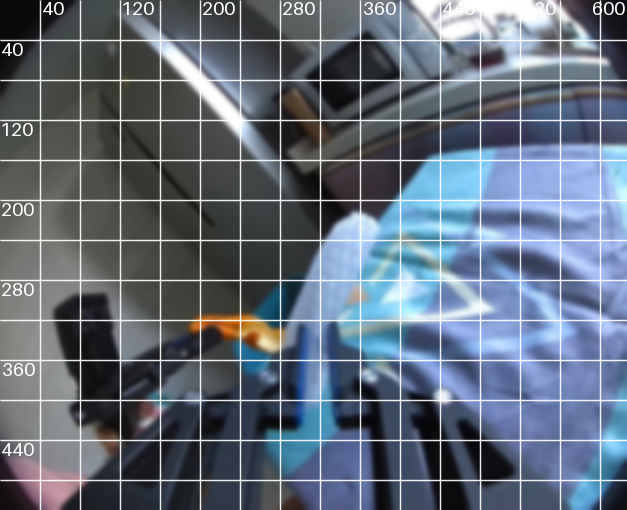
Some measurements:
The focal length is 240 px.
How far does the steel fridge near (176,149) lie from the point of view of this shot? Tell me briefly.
The steel fridge near (176,149) appears at a camera distance of 66.1cm.
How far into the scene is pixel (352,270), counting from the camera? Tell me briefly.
From the viewpoint of this photo, pixel (352,270) is 13.1cm away.
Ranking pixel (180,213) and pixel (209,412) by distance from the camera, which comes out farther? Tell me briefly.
Of pixel (180,213) and pixel (209,412), the one farther from the camera is pixel (180,213).
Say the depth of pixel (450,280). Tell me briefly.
From the lens, pixel (450,280) is about 17.3cm away.
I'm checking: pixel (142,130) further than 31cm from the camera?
yes
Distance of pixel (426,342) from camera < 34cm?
yes
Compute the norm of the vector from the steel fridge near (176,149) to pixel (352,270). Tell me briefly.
The distance of the steel fridge near (176,149) from pixel (352,270) is about 84.9cm.
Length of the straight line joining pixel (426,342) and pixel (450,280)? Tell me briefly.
Measured in 3D, the distance from pixel (426,342) to pixel (450,280) is 5.7cm.
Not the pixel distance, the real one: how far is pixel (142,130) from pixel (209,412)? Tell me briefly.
Taking depth into account, pixel (142,130) and pixel (209,412) are 105.2cm apart.
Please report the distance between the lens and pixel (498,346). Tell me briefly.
From the lens, pixel (498,346) is about 11.3cm away.
